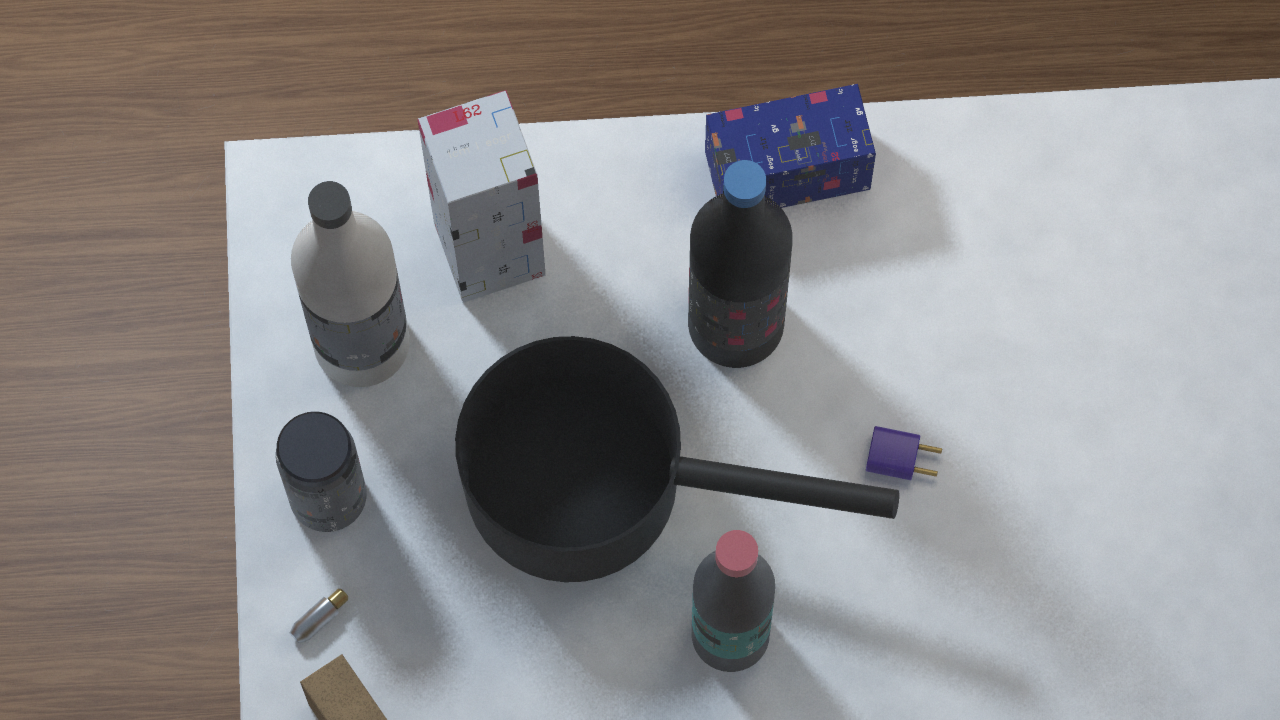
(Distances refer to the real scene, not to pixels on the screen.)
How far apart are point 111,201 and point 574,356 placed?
1.23 m

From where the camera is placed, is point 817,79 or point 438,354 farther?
point 817,79

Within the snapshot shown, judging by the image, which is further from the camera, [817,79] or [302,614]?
[817,79]

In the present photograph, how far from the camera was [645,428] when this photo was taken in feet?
9.27

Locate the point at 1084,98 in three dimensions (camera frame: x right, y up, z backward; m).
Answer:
(0.358, 0.210, -2.919)

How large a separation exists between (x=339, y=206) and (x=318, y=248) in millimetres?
70

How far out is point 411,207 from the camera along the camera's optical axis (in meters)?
2.89

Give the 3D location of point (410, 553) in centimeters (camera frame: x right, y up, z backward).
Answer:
(-17.7, -14.9, -279.7)

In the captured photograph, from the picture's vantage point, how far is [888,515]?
268.3cm

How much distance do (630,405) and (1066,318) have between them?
351mm

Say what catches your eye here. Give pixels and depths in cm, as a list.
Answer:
- bottle (732,604): 261.4 cm

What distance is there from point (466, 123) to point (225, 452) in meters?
1.19

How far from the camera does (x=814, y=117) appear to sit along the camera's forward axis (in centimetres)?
283.1

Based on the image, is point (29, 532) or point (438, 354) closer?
point (438, 354)

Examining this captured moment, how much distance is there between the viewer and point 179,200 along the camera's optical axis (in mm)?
3889

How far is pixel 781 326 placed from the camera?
2.82 m

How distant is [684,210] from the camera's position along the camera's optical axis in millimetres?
2889

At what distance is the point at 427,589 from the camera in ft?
9.14
